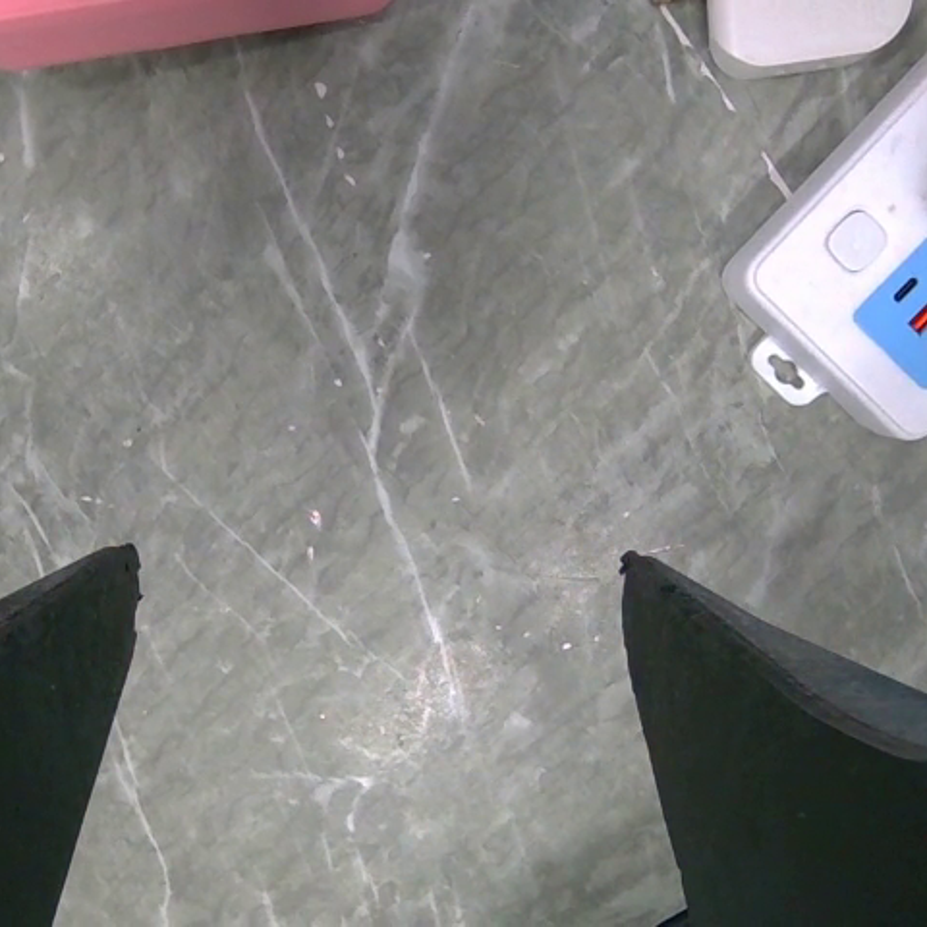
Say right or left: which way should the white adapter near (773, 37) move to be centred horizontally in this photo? Left
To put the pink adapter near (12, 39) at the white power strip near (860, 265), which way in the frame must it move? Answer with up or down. Down
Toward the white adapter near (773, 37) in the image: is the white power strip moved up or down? Up
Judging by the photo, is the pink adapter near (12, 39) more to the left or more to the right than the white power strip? Left
